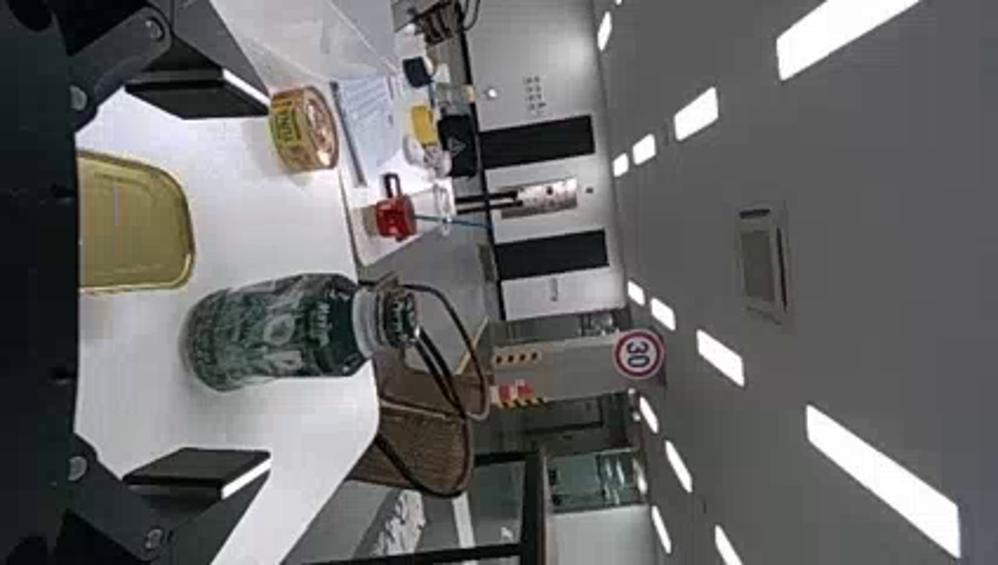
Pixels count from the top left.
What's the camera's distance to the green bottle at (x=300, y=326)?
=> 29 cm
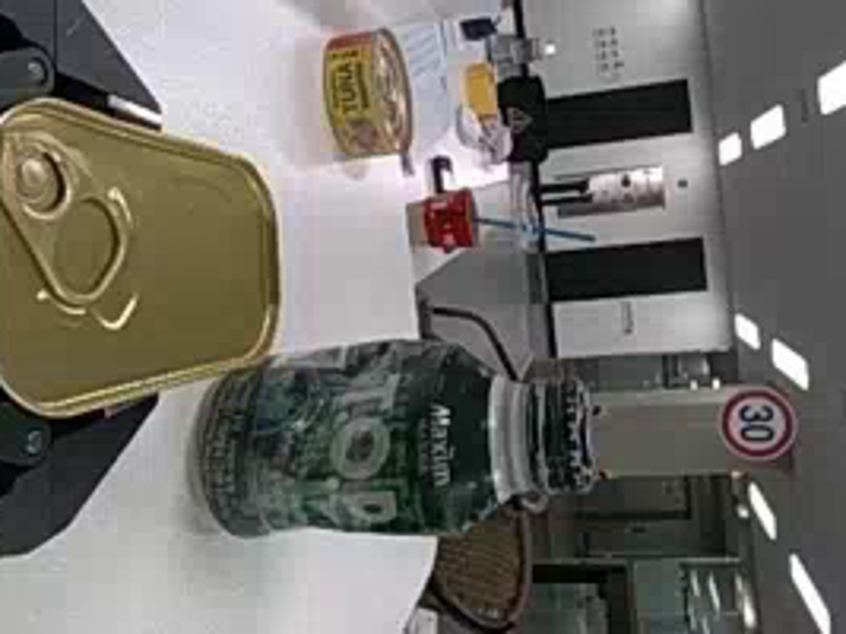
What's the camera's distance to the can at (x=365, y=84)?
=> 38 cm
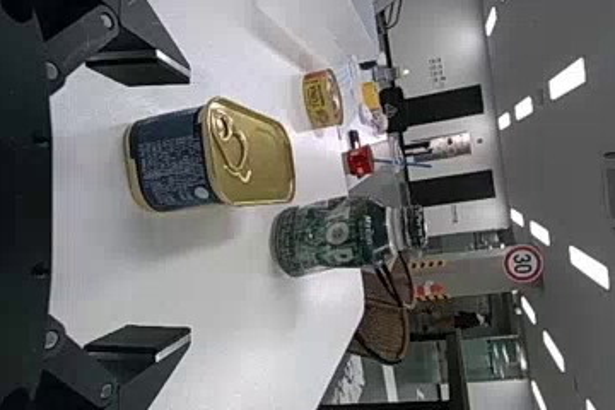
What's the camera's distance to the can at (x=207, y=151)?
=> 17 cm
